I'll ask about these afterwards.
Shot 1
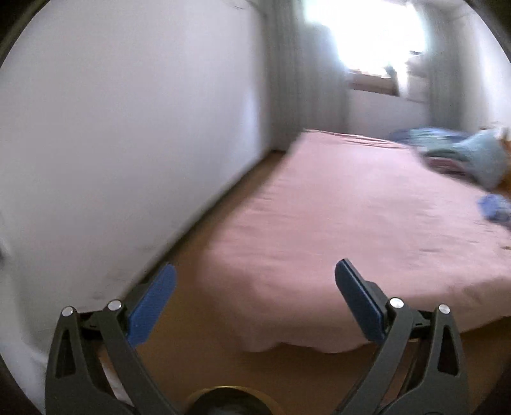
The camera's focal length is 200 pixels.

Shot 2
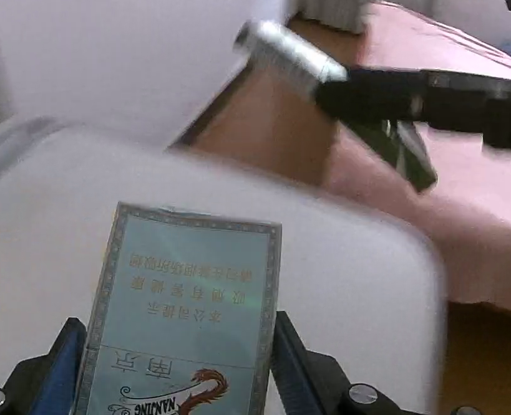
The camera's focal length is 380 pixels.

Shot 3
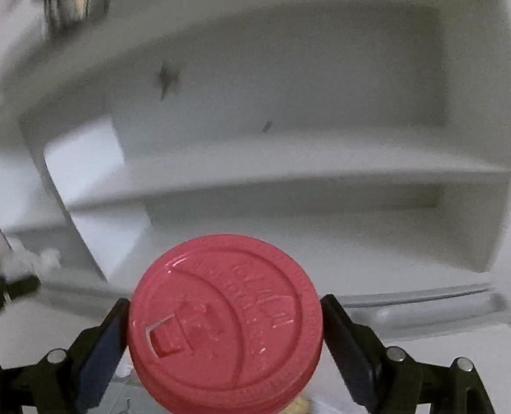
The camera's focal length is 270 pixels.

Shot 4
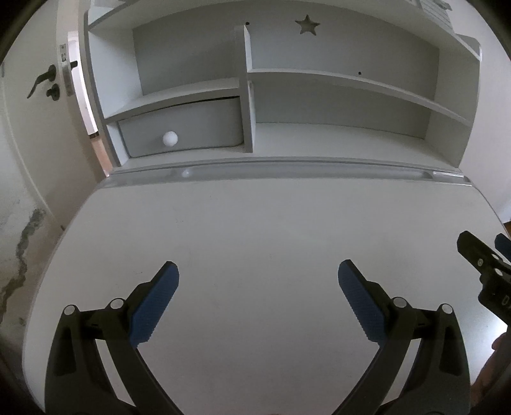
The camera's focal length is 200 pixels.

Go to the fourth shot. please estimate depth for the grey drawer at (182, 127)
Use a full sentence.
The camera is separated from the grey drawer at (182, 127) by 10.2in.

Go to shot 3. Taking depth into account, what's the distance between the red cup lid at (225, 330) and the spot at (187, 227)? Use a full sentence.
The red cup lid at (225, 330) and the spot at (187, 227) are 12.7in apart.

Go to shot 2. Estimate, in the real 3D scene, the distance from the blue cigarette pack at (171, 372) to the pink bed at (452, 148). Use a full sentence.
The real-world distance between the blue cigarette pack at (171, 372) and the pink bed at (452, 148) is approximately 37.4in.

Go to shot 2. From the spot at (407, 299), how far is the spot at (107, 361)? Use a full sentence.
The spot at (407, 299) and the spot at (107, 361) sit about 8.6in from each other.

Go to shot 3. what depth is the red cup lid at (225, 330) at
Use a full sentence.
Looking through the camera, the red cup lid at (225, 330) is about 3.3in away.

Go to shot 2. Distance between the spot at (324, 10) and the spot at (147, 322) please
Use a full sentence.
In the real scene, the spot at (324, 10) and the spot at (147, 322) are separated by 114.4in, point to point.

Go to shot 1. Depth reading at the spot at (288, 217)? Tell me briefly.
From the lens, the spot at (288, 217) is about 24.3in away.

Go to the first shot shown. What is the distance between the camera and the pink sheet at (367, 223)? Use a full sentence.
The image puts the pink sheet at (367, 223) at a depth of 22.2in.

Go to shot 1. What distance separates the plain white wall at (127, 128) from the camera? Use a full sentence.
Relative to the camera, the plain white wall at (127, 128) sits at a depth of 27.0in.

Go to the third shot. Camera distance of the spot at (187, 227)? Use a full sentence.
The camera sees the spot at (187, 227) at a depth of 15.4in.

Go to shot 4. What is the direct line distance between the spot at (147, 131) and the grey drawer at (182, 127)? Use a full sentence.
Taking depth into account, the spot at (147, 131) and the grey drawer at (182, 127) are 2.3in apart.

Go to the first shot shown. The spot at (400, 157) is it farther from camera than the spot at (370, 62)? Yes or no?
no

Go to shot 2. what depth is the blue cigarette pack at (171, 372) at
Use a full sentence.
The distance between the camera and the blue cigarette pack at (171, 372) comes out to 4.4in.

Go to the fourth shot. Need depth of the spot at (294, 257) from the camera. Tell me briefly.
The scene depth at the spot at (294, 257) is 6.1in.

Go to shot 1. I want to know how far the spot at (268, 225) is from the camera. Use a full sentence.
The distance between the lens and the spot at (268, 225) is 23.3in.

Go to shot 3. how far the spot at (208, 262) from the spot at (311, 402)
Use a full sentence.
Measured point to point, the spot at (208, 262) and the spot at (311, 402) are 5.5in apart.

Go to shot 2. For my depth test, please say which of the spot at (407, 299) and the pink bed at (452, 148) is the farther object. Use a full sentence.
Of the spot at (407, 299) and the pink bed at (452, 148), the camera is farther from the pink bed at (452, 148).

